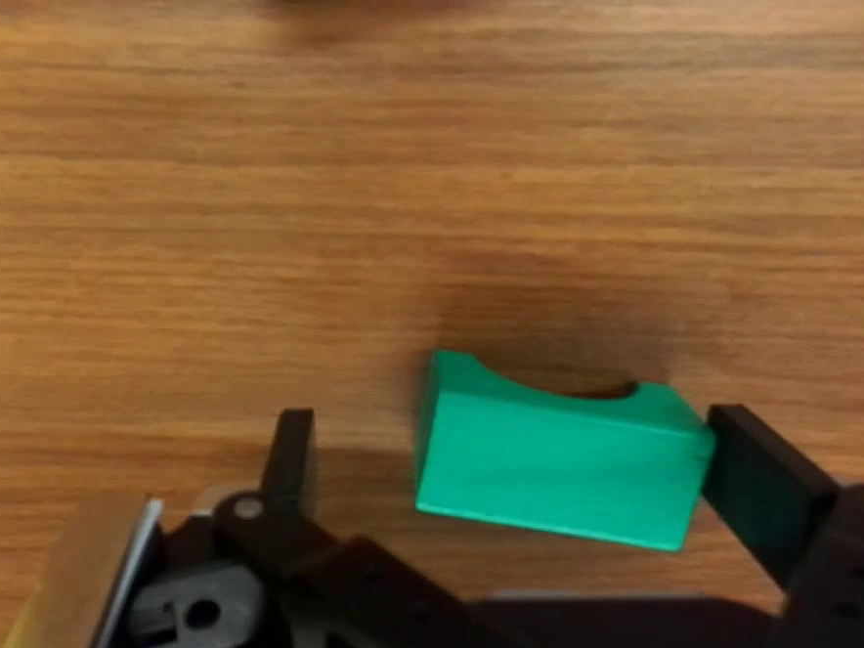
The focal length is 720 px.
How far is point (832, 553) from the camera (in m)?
0.09
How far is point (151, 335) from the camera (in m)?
0.18
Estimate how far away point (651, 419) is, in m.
0.15
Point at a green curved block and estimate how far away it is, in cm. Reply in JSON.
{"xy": [568, 465], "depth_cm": 14.9}
